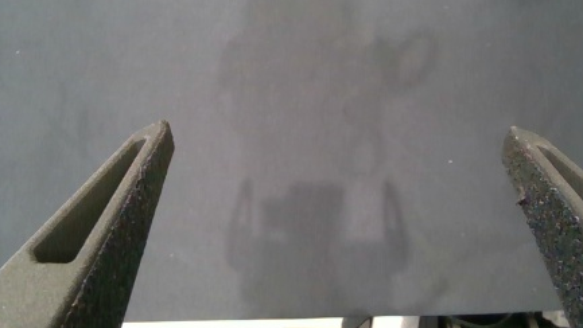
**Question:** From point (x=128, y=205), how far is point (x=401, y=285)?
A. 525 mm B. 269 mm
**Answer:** B

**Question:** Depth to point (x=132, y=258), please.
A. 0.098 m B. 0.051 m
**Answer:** A

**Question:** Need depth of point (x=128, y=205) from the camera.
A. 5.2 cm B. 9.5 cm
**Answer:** B

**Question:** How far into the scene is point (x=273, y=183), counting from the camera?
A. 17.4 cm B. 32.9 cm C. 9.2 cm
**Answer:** B

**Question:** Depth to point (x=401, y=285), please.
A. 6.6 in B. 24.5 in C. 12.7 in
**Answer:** C

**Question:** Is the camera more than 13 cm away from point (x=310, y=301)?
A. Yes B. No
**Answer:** A

